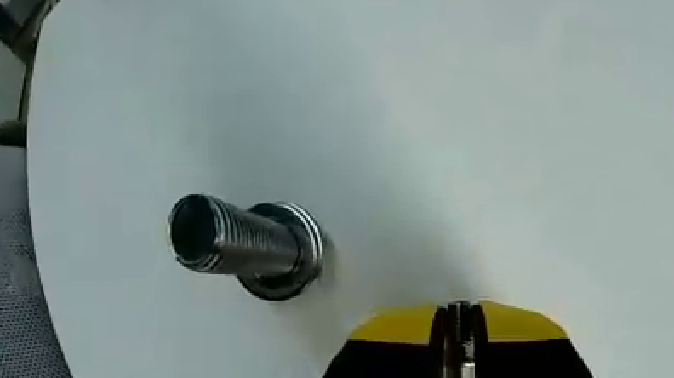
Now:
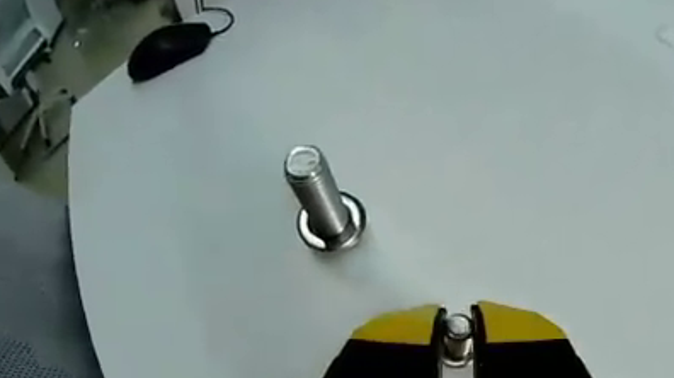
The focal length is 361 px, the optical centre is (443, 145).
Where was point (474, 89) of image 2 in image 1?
[520, 27]
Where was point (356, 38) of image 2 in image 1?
out of view
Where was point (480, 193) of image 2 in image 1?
[500, 212]
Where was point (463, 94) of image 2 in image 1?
[504, 34]
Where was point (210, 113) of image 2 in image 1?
[164, 31]
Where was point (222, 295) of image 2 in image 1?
[159, 296]
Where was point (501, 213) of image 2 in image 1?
[523, 250]
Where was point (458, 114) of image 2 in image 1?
[491, 68]
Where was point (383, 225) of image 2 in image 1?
[352, 242]
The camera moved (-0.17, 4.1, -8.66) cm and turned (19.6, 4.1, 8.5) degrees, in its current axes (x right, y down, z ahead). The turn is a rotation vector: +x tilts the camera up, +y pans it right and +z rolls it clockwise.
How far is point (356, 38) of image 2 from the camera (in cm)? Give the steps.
In image 1: out of view, so can't triangulate
Depth by eye: about 31.9 cm
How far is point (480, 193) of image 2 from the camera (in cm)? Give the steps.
In image 1: (500, 212)
Lens distortion: small
Without the rotation = (500, 212) rotated by (-19.6, -4.1, -8.5) degrees = (500, 343)
Parallax in y = 343 - 193 = 150 px
Pixels from centre = 343 - 145 = 198 px
Depth = (focal length * move down - pixels from centre * move ahead) / parallax = (361 * 4.1 - 198 * (-8.66)) / 150 = (1480.1 - (-1714.68)) / 150 = 3194.78 / 150 = 21.3 cm
